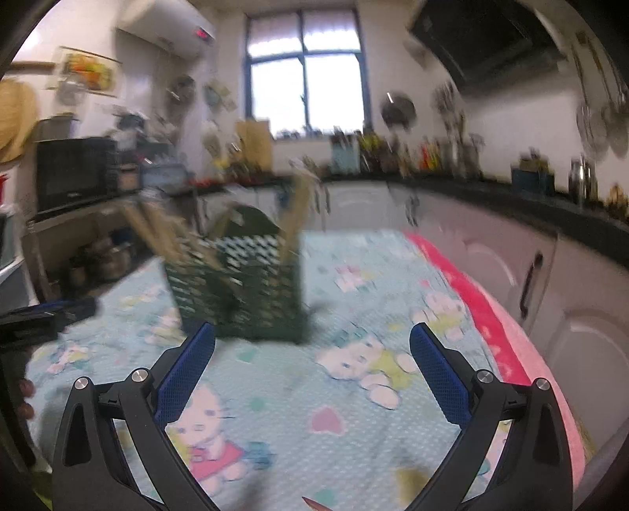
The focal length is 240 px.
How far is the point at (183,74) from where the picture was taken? 53.1 inches
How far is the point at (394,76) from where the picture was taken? 61.1 inches
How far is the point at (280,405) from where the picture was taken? 7.5 inches
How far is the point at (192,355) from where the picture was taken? 3.3 inches
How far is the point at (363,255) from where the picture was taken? 21.6 inches
